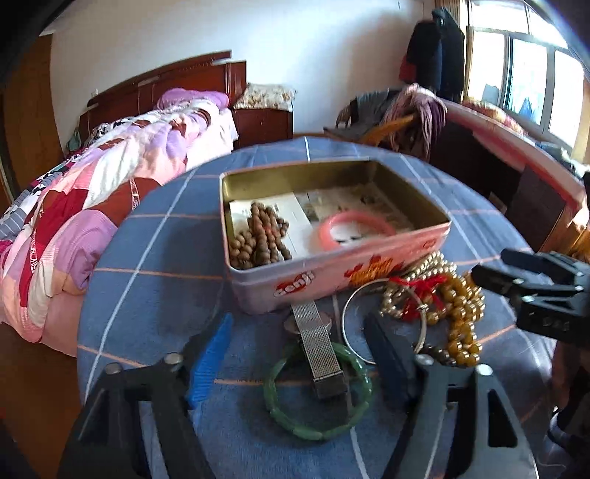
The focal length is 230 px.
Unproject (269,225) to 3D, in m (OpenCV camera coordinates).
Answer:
(-0.025, -0.026, 0.200)

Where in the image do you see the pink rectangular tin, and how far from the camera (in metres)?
[331, 272], 0.153 metres

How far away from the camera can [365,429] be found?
99 millimetres

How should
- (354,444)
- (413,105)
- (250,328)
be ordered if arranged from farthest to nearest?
(413,105)
(250,328)
(354,444)

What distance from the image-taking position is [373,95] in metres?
1.126

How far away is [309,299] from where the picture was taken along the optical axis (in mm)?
166

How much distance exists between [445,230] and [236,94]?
2.108 m

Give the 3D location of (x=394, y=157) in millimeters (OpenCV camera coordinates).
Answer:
(183, -182, 372)

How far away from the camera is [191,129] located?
0.890 meters

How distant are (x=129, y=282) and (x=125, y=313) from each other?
3.4 cm

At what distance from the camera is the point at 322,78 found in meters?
1.754

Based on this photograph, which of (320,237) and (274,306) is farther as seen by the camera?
(320,237)

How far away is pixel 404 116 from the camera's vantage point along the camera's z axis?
33.11 inches

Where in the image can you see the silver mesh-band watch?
(320,344)

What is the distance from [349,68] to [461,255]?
2399mm

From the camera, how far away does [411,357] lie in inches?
2.82

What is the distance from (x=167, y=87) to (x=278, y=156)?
6.983 ft

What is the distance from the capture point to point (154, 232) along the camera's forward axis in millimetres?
216

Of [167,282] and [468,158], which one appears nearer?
[167,282]
